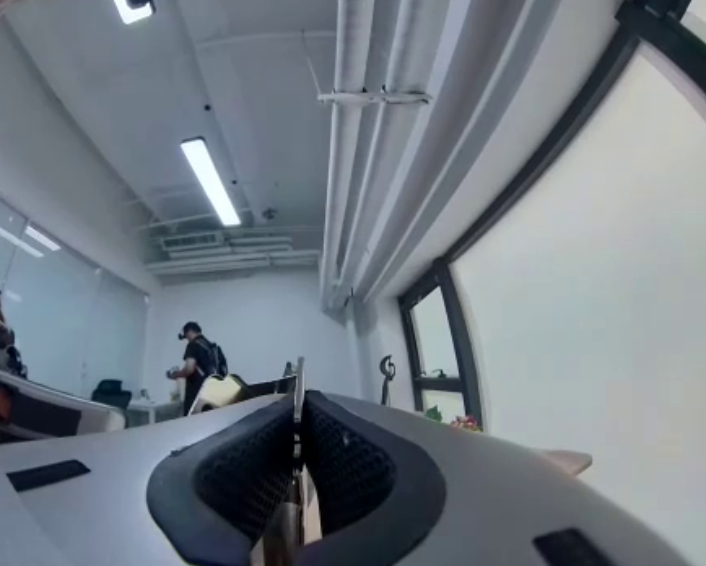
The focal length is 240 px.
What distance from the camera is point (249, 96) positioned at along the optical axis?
67.08 inches

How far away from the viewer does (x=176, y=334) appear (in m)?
3.055

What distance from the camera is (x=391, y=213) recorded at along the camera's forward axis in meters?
1.603

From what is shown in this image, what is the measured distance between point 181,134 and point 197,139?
0.797 metres

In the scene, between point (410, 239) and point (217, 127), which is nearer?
point (410, 239)

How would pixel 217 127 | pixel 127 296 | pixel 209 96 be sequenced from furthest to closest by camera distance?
pixel 127 296, pixel 217 127, pixel 209 96

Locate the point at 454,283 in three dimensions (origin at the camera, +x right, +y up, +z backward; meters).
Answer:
(0.718, -0.008, -1.727)

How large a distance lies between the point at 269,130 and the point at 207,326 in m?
2.810

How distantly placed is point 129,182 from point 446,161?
3.482 metres

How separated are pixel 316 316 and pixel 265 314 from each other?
2.471 feet

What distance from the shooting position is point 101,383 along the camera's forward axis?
5.573 feet

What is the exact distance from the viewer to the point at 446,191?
115.6cm

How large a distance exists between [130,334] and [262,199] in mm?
2674

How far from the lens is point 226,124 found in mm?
1874

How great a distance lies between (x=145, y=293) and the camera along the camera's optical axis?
115.10 inches

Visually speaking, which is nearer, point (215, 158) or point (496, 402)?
point (496, 402)

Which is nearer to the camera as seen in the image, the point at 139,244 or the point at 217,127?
the point at 217,127

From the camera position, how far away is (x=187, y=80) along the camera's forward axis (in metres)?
1.445

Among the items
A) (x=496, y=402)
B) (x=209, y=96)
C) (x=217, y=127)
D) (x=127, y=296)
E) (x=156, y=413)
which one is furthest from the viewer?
(x=127, y=296)

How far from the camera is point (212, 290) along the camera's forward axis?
3.421m

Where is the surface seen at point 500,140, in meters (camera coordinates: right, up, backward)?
(0.578, 0.523, -0.814)

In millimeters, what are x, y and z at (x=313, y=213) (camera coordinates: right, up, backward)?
(-547, 986, -3376)

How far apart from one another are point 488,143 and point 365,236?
1.033m
